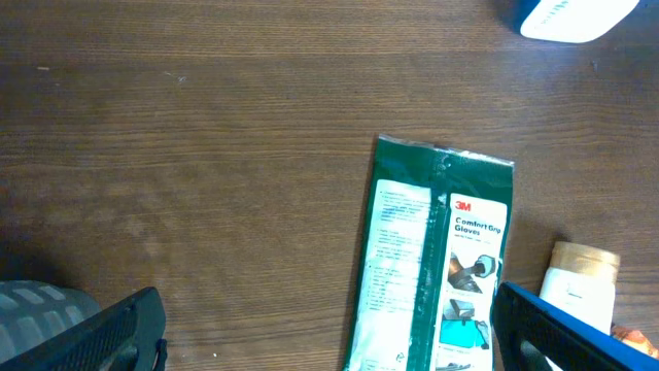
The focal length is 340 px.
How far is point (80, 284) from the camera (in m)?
0.290
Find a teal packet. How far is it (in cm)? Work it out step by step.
Pixel: (440, 195)
Endpoints: (361, 252), (501, 272)
Apparent span = √((501 − 361)² + (272 − 252)²) = 141 px
Real span ≈ 13.3 cm
Distance = focal length × real span / apparent span = 340 × 13.3 / 141 = 32.1 cm
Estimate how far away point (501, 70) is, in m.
0.355
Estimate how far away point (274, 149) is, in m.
0.322
